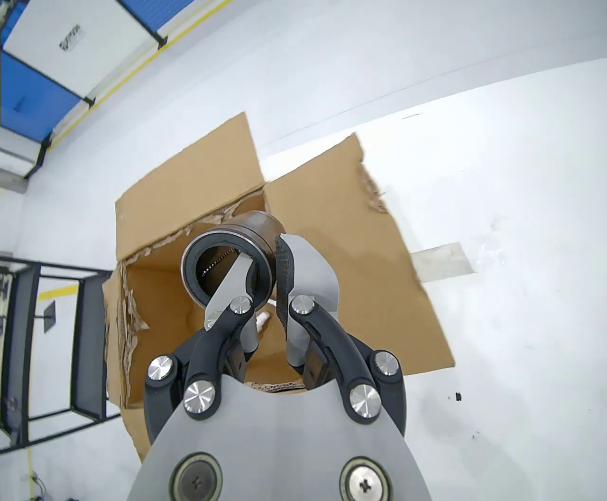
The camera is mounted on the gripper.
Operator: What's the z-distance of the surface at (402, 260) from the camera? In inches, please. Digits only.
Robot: 7.7
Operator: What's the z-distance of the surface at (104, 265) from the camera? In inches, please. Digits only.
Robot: 74.2
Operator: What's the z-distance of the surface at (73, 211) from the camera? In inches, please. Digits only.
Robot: 93.1
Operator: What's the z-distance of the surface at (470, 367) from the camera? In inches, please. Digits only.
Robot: 11.1
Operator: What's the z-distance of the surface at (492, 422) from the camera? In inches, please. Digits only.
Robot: 10.2
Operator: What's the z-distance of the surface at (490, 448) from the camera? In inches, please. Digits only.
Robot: 9.9
